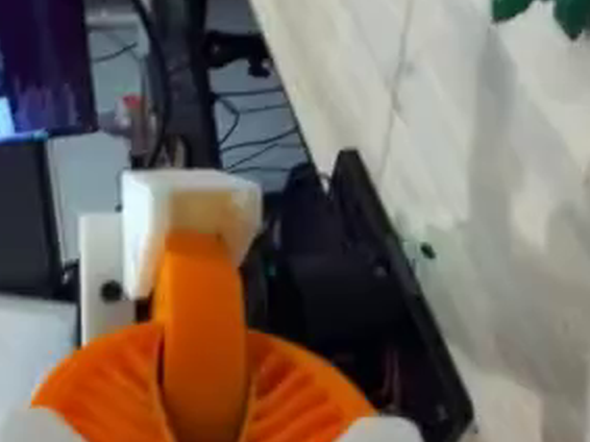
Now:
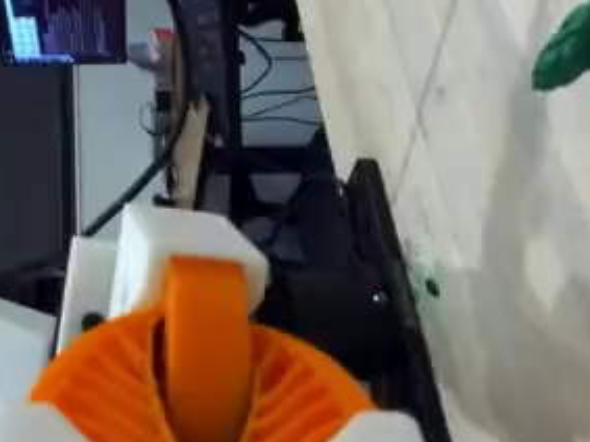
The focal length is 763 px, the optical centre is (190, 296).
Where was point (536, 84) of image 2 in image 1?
[496, 16]
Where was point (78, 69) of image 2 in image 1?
[52, 144]
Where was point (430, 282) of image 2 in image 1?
[425, 247]
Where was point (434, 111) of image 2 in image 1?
[406, 87]
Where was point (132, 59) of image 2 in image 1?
[103, 127]
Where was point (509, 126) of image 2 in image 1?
[477, 79]
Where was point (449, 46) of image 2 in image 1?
[410, 24]
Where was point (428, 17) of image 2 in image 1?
[387, 3]
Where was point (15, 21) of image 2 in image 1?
out of view
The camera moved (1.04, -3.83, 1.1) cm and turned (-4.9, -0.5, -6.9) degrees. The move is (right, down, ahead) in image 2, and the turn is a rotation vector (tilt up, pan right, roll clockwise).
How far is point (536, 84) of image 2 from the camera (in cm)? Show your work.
Same point in image 1: (496, 16)
Lens distortion: small
Corrected for the turn = (496, 16) rotated by (4.9, 0.5, 6.9) degrees = (551, -20)
Parallax in y = -20 − 84 = -104 px
Pixels from centre = -20 − 296 = -316 px
Depth = (focal length × move down − pixels from centre × move ahead) ÷ parallax = (763 × (-3.83) − (-316) × 1.1) ÷ (-104) = (-2922.29 − (-347.6)) ÷ (-104) = -2574.69 ÷ (-104) = 24.8 cm
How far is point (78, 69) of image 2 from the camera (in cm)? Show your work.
Same point in image 1: (52, 144)
Lens distortion: small
Corrected for the turn = (52, 144) rotated by (4.9, 0.5, 6.9) degrees = (80, 60)
Parallax in y = 60 − 69 = -9 px, too small to triangulate
Depth by eye ≈ 305.9 cm
